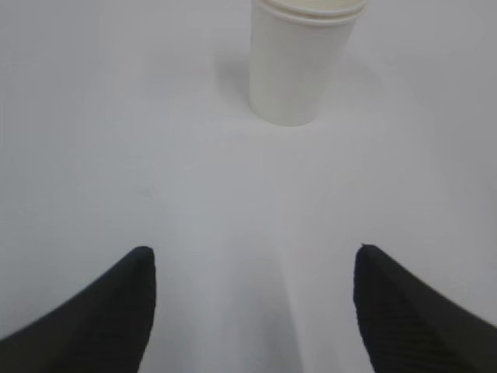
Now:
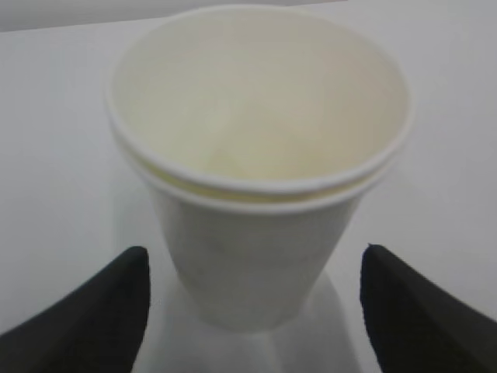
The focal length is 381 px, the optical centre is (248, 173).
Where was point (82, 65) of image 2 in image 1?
out of view
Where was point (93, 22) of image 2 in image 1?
out of view
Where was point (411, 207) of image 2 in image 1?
[386, 98]
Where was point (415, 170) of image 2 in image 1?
[395, 82]
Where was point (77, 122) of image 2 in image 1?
[192, 29]
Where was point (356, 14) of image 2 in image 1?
out of view
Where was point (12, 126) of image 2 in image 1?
[155, 26]
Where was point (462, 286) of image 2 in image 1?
[402, 132]
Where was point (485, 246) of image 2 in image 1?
[423, 120]
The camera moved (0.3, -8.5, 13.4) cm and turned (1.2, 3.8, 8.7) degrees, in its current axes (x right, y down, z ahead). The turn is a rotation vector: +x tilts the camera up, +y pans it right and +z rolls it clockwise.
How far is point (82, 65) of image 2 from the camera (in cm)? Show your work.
In image 1: out of view, so can't triangulate
Depth: about 25.8 cm
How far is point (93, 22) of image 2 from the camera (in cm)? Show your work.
In image 1: out of view, so can't triangulate
Depth: about 31.6 cm
